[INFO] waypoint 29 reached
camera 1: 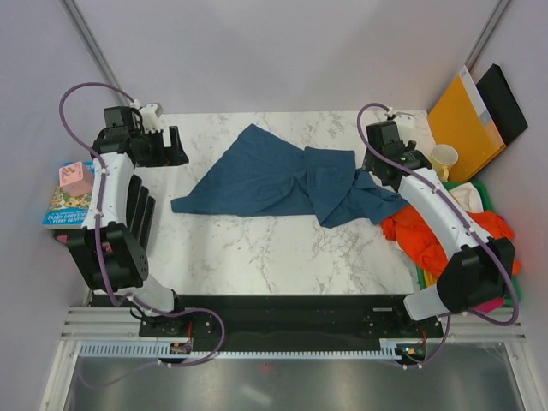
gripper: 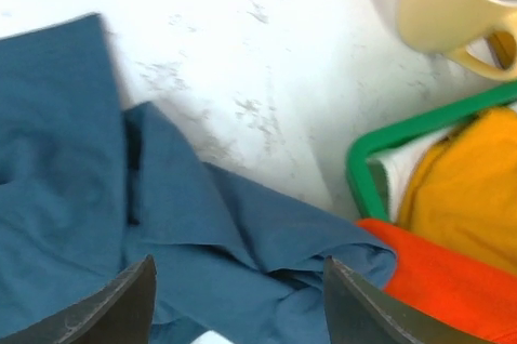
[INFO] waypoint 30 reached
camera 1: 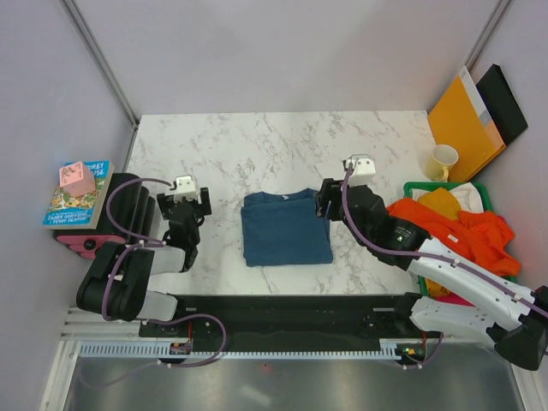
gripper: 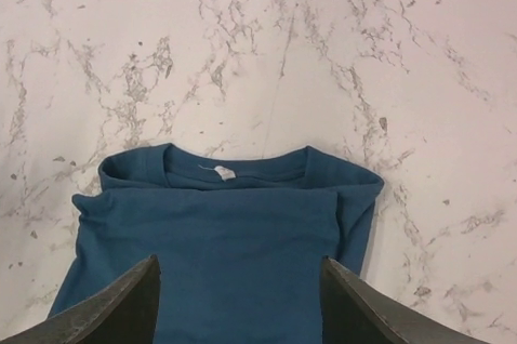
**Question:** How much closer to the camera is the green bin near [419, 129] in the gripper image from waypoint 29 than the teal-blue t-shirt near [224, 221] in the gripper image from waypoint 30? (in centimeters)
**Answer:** 9.9 centimeters

